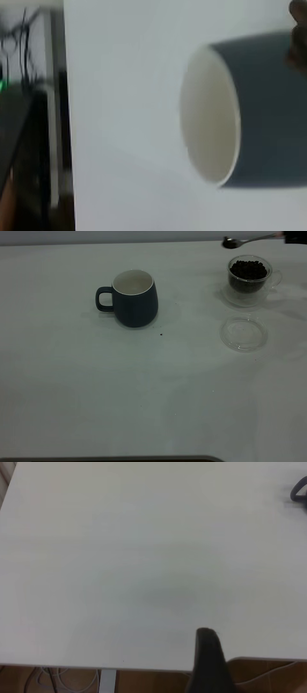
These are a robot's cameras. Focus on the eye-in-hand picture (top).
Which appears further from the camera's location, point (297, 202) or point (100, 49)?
point (100, 49)

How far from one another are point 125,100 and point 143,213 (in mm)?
122

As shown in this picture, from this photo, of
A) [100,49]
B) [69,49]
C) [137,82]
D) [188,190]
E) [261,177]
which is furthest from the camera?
[69,49]

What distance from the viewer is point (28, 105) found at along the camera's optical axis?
1.418m

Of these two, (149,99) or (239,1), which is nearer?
(239,1)

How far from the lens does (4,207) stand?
1.913 meters

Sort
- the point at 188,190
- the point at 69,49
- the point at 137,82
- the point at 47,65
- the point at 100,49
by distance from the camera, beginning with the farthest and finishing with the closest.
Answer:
the point at 47,65, the point at 69,49, the point at 100,49, the point at 137,82, the point at 188,190

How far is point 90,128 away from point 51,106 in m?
0.528

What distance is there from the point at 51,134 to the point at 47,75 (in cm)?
11.6

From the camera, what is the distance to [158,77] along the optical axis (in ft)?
2.225

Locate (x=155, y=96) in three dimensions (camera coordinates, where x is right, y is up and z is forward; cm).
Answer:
(0.2, 1.8, 69.0)

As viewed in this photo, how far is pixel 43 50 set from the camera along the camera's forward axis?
4.646 ft

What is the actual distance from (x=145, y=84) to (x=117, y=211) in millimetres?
193

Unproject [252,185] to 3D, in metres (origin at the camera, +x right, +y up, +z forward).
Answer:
(0.053, -0.037, 0.379)

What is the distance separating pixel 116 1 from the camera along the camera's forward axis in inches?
30.10

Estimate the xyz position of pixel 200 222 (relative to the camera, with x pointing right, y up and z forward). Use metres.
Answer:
(0.041, -0.093, 0.626)

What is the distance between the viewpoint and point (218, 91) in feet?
1.263

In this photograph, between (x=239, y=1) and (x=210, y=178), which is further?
(x=239, y=1)

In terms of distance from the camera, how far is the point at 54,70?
4.631ft

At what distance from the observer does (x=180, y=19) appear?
61.8 centimetres

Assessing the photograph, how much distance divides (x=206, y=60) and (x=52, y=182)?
110.0 centimetres

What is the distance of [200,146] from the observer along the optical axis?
0.409 metres

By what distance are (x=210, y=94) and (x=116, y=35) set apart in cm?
39.7
